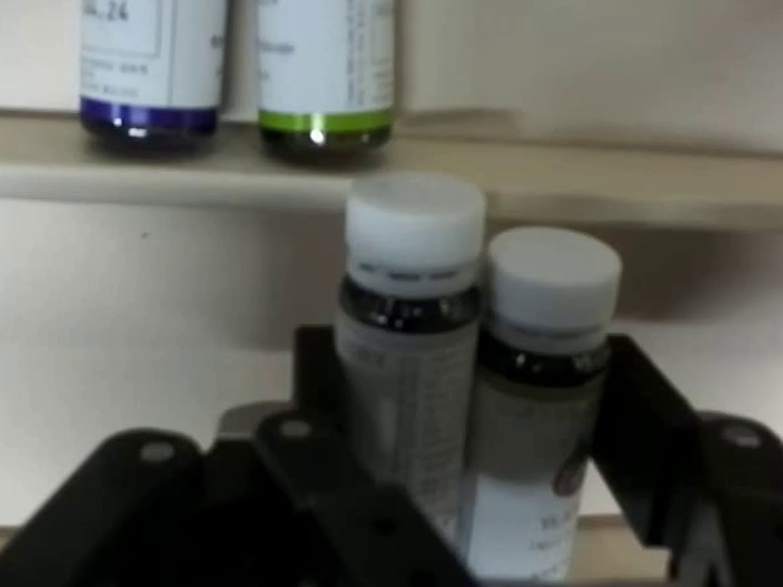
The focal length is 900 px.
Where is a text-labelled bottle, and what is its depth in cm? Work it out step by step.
Position in the image: (552, 265)
Endpoints: (472, 399), (596, 413)
Apparent size = sqrt((596 - 472)^2 + (413 - 399)^2) = 125 px
Actual size ≈ 2.1 cm
Distance = focal length * actual size / apparent size = 900 * 2.1 / 125 = 15.1 cm
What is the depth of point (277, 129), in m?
0.158
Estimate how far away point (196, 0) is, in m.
0.144
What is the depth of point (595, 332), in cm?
14.7
